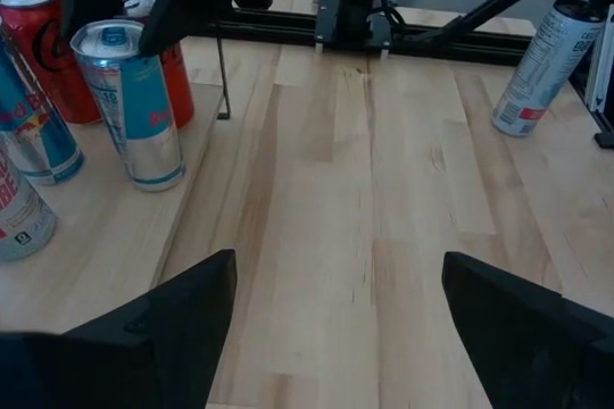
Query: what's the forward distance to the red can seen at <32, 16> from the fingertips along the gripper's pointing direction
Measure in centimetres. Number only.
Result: 23.8
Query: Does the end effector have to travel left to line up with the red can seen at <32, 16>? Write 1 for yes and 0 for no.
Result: 1
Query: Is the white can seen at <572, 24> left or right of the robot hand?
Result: right
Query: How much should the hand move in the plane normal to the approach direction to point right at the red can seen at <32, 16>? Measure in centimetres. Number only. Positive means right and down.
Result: [-24.5, -10.2]
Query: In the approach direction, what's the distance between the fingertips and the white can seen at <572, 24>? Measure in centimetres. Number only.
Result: 33.3
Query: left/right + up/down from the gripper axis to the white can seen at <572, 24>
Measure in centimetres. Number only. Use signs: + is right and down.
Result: [25.9, -10.7]
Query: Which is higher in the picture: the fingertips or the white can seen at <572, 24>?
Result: the white can seen at <572, 24>
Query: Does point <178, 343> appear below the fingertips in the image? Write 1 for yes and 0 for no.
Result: 1
